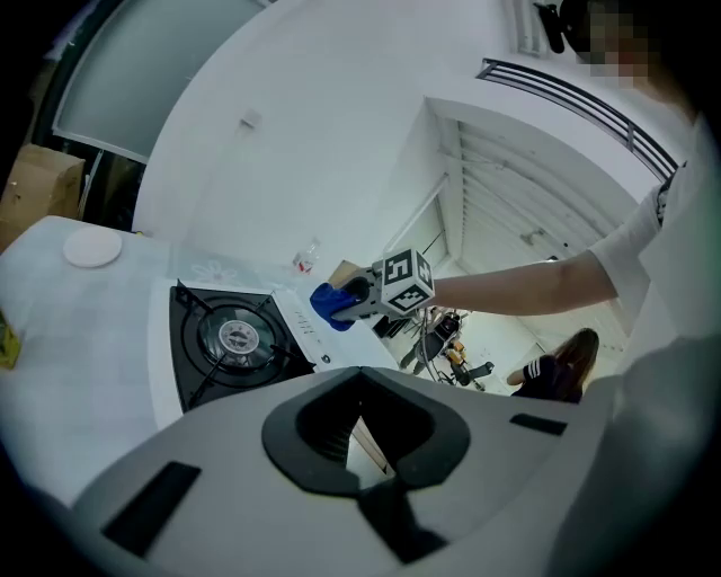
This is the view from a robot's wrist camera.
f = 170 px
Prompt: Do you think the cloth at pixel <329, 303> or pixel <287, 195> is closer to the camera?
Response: the cloth at pixel <329, 303>

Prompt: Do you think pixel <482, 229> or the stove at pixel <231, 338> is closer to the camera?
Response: the stove at pixel <231, 338>

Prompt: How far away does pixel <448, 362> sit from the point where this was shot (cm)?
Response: 401.1 cm

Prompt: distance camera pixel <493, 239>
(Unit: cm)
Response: 268.3 cm

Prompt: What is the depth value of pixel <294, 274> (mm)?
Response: 551 mm

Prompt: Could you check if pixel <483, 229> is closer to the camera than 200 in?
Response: yes

